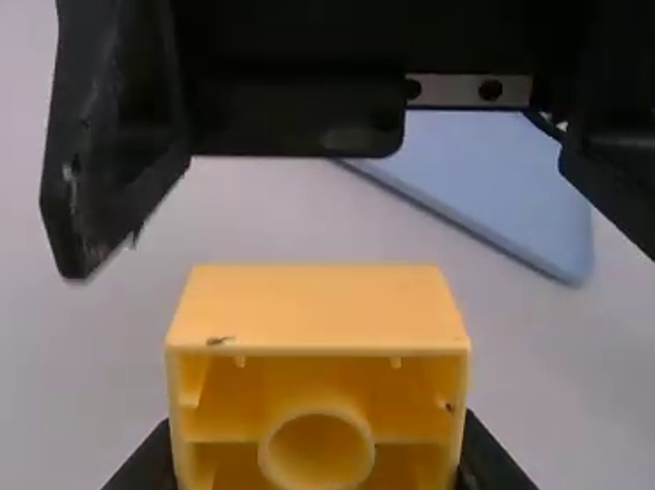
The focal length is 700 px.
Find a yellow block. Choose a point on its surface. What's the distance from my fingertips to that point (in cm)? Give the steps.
Where the fingertips would meet: pixel (315, 451), depth ≈ 9.5 cm
Yellow block: pixel (320, 309), depth ≈ 8.2 cm
Forward = object depth − fingertip depth = 8.2 − 9.5 = -1.3 cm
Right of the fingertips ≈ 0.1 cm
Down from the fingertips ≈ -2.1 cm
Straight-line distance = √(forward² + right² + down²) = √((-1.3)² + 0.1² + (-2.1)²) = 2.5 cm
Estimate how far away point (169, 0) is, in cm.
13.9
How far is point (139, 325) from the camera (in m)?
0.352
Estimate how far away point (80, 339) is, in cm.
33.2
